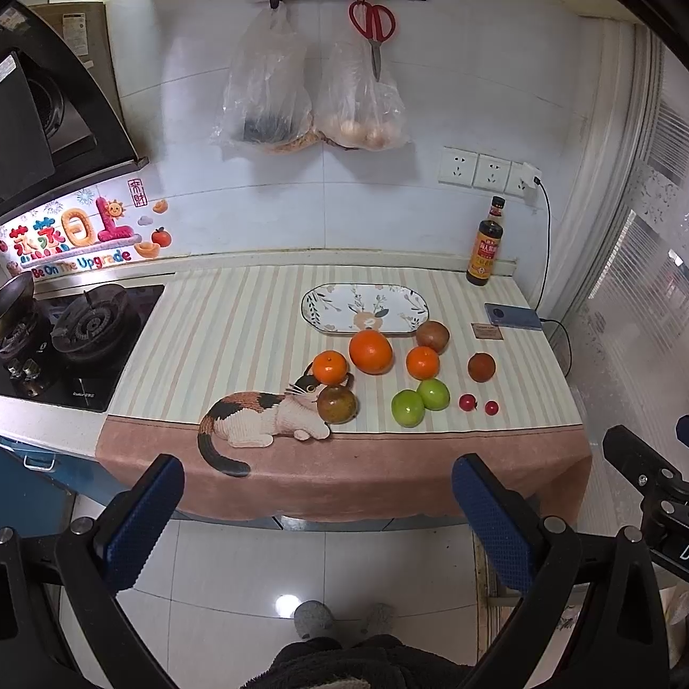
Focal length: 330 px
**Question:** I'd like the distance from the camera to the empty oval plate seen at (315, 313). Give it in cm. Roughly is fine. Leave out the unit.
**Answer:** 71

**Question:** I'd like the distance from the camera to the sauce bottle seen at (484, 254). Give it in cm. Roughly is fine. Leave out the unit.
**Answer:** 72

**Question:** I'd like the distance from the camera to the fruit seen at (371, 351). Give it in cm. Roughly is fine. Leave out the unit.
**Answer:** 58

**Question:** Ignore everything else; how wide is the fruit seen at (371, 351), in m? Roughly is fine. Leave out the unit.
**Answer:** 0.08

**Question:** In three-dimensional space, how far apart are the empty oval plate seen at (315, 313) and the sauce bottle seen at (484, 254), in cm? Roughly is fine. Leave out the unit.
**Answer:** 45

